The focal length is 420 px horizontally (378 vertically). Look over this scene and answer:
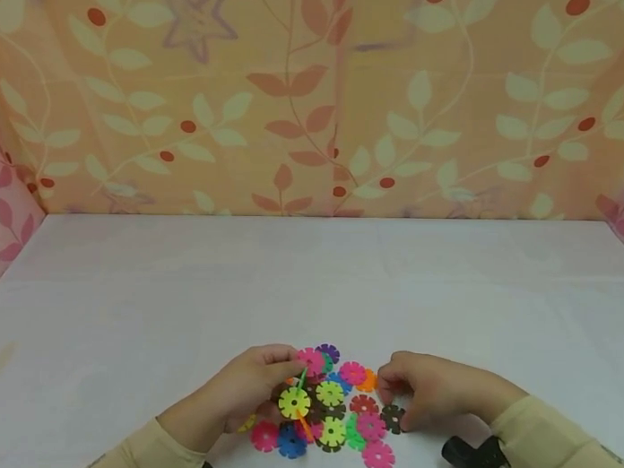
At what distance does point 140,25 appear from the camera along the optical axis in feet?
1.647

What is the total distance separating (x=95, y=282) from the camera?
63.6cm

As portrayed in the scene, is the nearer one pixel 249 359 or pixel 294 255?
pixel 249 359

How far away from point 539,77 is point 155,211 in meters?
0.659

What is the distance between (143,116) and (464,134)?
0.488 m

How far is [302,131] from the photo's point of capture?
0.627 m

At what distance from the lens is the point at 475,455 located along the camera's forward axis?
0.437m

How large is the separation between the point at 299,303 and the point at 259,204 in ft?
0.759

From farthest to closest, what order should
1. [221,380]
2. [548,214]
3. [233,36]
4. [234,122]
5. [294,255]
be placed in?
[548,214]
[294,255]
[234,122]
[233,36]
[221,380]

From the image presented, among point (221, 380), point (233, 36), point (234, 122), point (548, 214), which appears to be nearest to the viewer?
point (221, 380)

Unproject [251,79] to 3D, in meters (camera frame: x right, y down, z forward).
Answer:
(-0.085, -0.242, 0.567)

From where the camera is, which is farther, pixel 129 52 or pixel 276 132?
pixel 276 132

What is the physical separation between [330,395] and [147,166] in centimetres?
48.3

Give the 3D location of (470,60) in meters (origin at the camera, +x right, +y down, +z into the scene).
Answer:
(0.205, -0.253, 0.552)

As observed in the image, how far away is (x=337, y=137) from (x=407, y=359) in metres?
0.368

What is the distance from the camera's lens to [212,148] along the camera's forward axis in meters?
0.654

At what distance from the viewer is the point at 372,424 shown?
497 millimetres

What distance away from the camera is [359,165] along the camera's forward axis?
700mm

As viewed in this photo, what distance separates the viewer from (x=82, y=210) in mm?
758

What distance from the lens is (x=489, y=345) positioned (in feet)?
1.909

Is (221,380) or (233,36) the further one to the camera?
(233,36)

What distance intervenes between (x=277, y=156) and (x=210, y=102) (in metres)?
0.144

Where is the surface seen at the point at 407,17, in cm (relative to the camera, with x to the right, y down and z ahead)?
(12.1, -30.3, 52.0)
